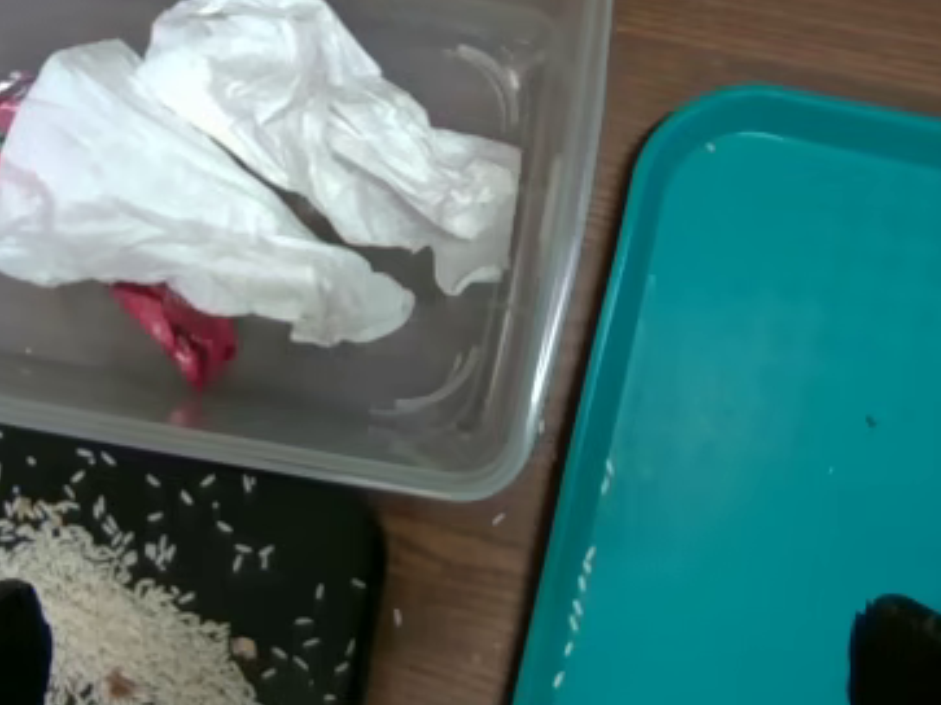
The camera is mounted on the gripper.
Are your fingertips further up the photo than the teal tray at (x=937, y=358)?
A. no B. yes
A. no
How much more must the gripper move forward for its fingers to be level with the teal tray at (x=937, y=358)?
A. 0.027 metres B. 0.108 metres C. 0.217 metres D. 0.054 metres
C. 0.217 metres
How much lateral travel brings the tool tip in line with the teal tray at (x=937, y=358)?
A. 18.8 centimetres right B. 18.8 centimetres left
A. 18.8 centimetres right
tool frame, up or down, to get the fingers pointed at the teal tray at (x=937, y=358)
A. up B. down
B. down
